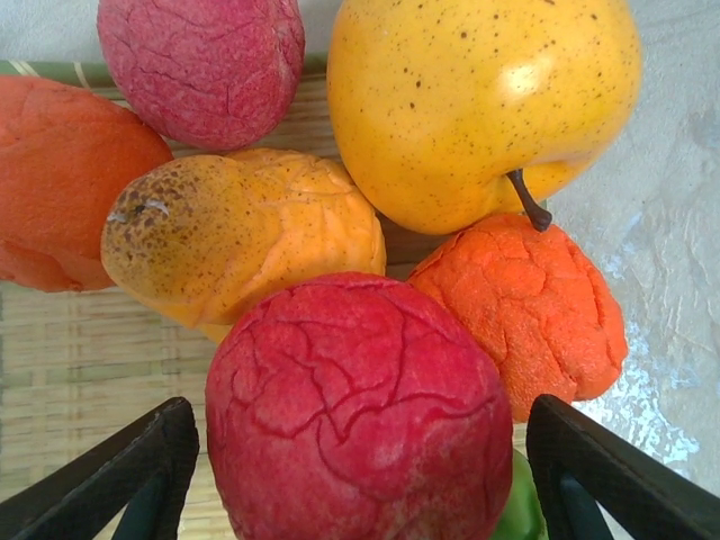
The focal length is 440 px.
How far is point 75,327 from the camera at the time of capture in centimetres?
16.0

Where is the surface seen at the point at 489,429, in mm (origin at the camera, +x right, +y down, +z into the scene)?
(23, 27, 74)

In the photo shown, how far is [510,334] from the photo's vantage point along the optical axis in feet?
0.346

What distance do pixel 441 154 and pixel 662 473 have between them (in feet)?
0.225

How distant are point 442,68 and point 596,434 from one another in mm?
73

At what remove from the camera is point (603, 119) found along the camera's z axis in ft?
0.314

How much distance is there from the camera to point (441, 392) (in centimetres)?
7.1

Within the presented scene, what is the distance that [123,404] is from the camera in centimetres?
15.8

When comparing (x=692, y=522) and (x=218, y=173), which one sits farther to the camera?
(x=218, y=173)

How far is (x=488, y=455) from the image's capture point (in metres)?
0.073

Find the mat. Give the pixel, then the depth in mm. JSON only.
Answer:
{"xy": [69, 383], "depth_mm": 158}

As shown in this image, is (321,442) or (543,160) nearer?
(321,442)

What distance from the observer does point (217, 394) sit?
83 mm

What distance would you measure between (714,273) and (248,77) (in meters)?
0.185

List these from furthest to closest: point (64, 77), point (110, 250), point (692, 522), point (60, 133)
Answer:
point (64, 77)
point (60, 133)
point (110, 250)
point (692, 522)

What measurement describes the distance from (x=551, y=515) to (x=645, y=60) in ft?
0.600

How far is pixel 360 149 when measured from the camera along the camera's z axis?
107 mm

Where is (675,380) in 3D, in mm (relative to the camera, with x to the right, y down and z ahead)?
(123, 43, 166)
